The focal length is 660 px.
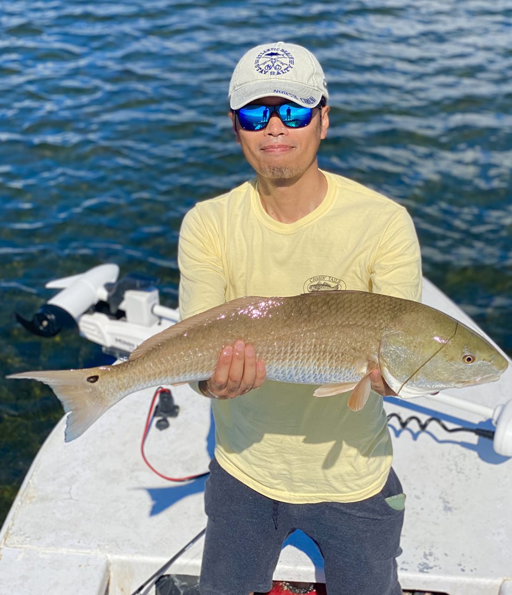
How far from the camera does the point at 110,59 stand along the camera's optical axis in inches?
525

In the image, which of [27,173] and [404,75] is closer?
[27,173]

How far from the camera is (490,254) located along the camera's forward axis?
896 centimetres

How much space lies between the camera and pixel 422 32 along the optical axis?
15.2 metres

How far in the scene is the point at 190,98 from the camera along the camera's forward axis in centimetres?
1216

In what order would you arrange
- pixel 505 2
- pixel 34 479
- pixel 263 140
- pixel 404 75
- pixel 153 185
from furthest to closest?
1. pixel 505 2
2. pixel 404 75
3. pixel 153 185
4. pixel 34 479
5. pixel 263 140

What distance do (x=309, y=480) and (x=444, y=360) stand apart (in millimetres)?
928

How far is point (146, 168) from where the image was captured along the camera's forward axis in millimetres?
10383

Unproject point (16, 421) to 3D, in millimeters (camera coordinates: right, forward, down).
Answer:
(-2290, 6297, 1186)

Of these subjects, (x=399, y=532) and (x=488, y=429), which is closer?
(x=399, y=532)

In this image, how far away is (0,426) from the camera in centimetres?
625

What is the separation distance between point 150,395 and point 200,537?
1.44 meters

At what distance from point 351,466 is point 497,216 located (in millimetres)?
7364

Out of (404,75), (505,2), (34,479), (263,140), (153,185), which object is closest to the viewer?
(263,140)

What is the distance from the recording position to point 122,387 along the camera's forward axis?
2.91 metres

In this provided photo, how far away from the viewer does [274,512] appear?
332 cm

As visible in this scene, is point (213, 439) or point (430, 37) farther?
point (430, 37)

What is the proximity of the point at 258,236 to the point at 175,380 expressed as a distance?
0.80 meters

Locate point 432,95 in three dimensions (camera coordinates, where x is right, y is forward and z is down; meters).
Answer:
(3.33, 12.45, -3.81)

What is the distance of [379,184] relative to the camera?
10.1m

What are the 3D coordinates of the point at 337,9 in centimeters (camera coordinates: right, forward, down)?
(198, 1609, -702)

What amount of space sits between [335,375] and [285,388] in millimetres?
441

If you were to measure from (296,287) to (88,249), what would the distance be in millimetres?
6115
